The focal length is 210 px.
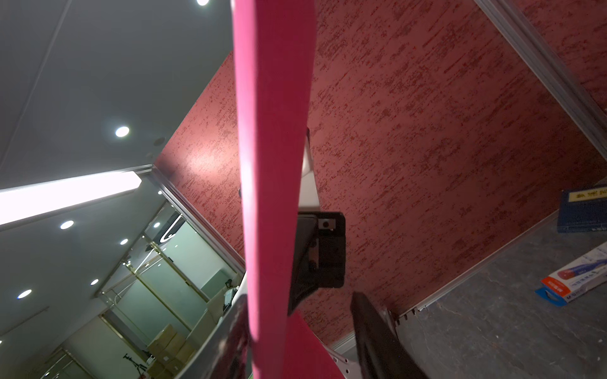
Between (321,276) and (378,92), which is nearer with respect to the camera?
(321,276)

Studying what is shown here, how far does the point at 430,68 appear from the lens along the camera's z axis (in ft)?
1.892

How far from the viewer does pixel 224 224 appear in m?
0.780

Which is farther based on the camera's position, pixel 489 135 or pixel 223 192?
pixel 223 192

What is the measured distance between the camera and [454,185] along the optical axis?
2.061ft

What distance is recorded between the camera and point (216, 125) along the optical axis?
706 millimetres

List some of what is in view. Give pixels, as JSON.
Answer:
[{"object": "navy booklet", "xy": [585, 210]}]

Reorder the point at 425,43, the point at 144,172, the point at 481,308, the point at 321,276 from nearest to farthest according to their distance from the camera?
1. the point at 321,276
2. the point at 481,308
3. the point at 425,43
4. the point at 144,172

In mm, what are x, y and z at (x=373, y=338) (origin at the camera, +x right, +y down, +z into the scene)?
(24, 47, 69)

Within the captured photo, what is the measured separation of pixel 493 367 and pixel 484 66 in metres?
0.654

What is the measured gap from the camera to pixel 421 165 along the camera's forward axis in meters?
0.631

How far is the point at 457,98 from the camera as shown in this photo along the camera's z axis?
0.581 meters

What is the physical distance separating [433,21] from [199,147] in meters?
0.768

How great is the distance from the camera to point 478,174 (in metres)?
0.611

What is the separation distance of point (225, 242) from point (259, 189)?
2.631 ft

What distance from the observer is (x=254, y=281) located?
0.225 ft

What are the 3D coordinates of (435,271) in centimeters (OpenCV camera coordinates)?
(44.1, 26.1, 69.1)

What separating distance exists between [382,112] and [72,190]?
825mm
